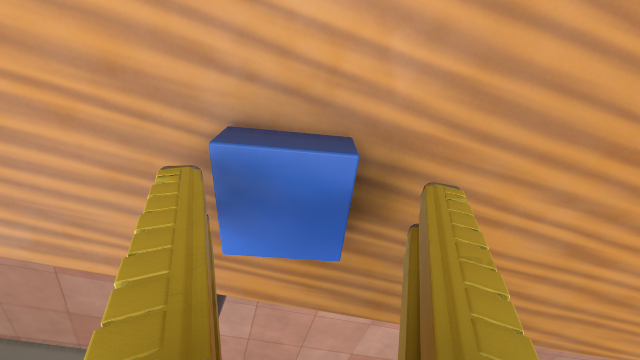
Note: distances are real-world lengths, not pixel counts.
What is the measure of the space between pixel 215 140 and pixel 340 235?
4.09 inches

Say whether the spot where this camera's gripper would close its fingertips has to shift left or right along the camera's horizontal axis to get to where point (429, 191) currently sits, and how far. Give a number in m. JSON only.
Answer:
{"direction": "right", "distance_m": 0.062}

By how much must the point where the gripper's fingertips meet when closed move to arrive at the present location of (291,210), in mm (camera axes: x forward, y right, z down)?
(17, -16, 5)

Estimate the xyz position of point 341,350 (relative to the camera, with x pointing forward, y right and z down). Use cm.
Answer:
(168.4, 14.9, 118.4)

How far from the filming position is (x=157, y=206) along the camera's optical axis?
0.308 feet

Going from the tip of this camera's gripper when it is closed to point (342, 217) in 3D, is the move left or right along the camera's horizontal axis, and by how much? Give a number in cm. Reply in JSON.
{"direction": "right", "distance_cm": 1.9}

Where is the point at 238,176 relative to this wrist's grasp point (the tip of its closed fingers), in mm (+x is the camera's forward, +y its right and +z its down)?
(5, -47, -17)

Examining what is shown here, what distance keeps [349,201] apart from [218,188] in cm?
8.5

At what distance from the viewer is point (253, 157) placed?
0.476 feet

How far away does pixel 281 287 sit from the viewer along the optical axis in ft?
0.83

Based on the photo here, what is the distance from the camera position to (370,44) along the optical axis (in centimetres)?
14.8

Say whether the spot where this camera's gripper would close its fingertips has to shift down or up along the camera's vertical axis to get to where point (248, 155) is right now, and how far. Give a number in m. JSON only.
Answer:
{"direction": "up", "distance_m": 0.030}

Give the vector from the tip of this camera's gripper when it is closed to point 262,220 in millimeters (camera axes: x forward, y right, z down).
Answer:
(21, -36, 13)

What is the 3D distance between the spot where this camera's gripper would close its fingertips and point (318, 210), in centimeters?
1.9

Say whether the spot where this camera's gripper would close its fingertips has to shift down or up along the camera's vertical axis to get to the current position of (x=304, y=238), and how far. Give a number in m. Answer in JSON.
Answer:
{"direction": "down", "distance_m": 0.027}

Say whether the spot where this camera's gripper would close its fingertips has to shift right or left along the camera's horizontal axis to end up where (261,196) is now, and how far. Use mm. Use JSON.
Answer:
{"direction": "left", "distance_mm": 35}

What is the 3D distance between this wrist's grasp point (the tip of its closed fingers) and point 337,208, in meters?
0.02

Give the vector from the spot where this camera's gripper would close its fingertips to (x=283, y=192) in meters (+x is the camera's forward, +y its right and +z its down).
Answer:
(0.011, -0.020, -0.007)

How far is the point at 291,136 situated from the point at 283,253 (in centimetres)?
8.7

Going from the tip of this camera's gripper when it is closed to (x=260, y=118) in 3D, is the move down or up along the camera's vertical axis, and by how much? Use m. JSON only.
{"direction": "up", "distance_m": 0.058}
